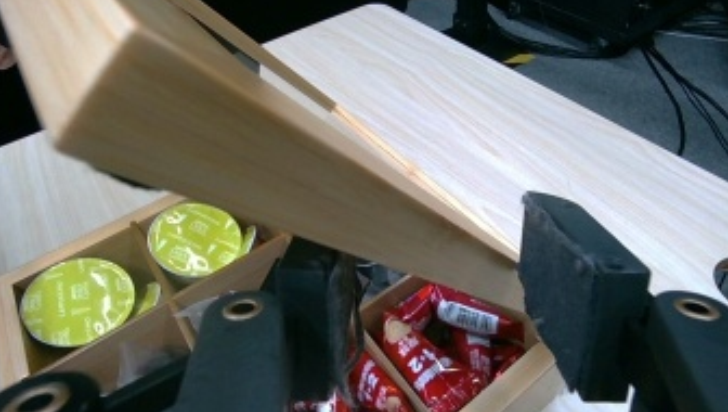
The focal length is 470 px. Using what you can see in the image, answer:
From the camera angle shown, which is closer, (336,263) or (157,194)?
(336,263)

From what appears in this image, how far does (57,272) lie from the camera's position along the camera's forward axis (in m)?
0.281

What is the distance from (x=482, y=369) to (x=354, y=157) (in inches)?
7.61

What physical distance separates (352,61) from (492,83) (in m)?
0.166

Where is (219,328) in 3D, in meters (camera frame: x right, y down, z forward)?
(-0.020, 0.017, 0.067)

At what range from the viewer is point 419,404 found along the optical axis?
0.203m

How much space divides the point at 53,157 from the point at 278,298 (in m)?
0.507

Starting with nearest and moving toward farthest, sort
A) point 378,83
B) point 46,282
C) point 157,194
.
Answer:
point 46,282 → point 157,194 → point 378,83

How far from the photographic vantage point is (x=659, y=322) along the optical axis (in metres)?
0.063

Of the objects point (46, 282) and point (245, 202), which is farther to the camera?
point (46, 282)

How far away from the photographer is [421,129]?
0.451 metres

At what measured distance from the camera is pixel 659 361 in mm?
61

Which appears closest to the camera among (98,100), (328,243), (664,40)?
(98,100)

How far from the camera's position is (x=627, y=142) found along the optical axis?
411mm

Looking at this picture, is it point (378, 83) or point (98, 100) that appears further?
point (378, 83)

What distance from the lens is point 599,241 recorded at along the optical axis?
0.249 ft

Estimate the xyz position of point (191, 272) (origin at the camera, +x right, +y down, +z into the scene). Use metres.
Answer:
(-0.100, 0.039, 0.284)

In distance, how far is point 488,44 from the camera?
1.681m

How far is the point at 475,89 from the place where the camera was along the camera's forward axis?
0.488 metres

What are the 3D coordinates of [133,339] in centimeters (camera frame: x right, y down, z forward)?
(-12.0, 6.9, 25.5)

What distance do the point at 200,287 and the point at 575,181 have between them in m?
0.301

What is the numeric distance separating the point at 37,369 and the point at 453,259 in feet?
0.804
